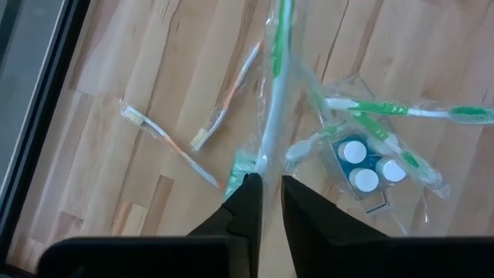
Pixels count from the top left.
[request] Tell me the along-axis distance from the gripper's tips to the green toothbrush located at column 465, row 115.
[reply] 0.088 m.
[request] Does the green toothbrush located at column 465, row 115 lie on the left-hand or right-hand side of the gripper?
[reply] Right.
